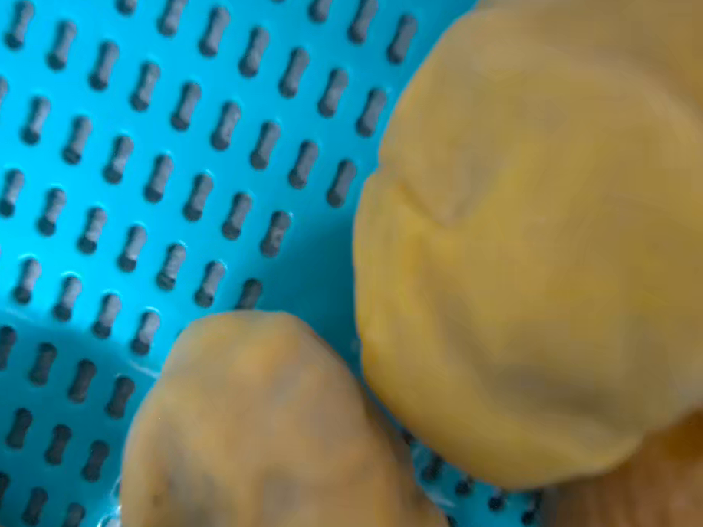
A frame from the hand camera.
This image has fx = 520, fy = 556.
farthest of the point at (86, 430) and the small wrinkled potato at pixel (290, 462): point at (86, 430)
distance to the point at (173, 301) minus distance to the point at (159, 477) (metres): 0.038
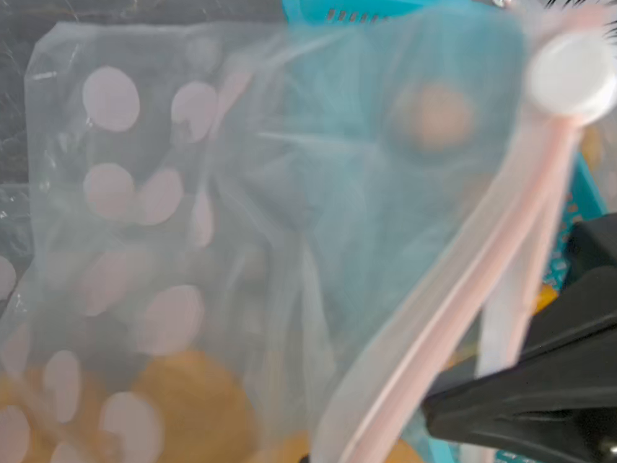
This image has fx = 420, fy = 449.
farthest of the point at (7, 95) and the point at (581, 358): point at (7, 95)
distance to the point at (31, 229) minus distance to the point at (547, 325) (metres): 0.123
